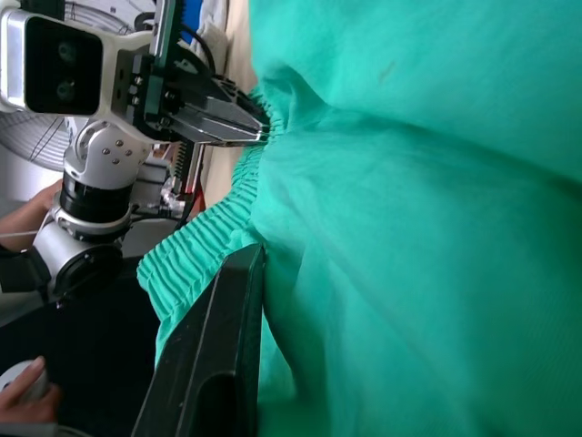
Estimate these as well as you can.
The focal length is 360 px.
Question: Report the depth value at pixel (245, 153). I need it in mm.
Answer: 180

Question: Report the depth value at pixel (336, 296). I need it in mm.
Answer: 76

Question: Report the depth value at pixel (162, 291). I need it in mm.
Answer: 126

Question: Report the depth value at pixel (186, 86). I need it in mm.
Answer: 173

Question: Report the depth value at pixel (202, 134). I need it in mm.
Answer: 175

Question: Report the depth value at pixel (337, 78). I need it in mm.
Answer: 81

